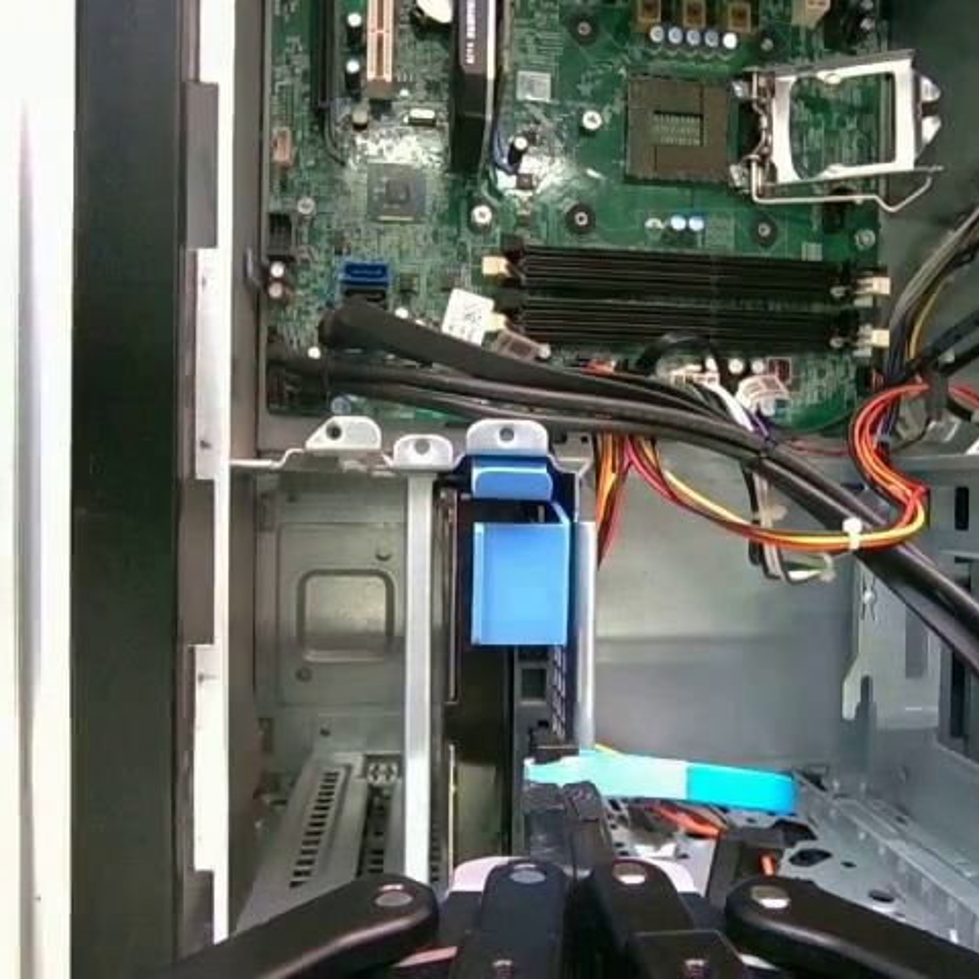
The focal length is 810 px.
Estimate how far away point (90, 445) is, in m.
0.146
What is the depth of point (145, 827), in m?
0.148
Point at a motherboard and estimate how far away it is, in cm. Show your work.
Location: (506, 172)
Opposite edges: (265, 200), (877, 214)
Size in the image = √((877 - 265)² + (214 - 200)²) = 612 px
True size ≈ 24.4 cm
Depth = focal length × true size / size in the image = 810 × 24.4 / 612 = 32.3 cm
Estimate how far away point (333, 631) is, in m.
0.322
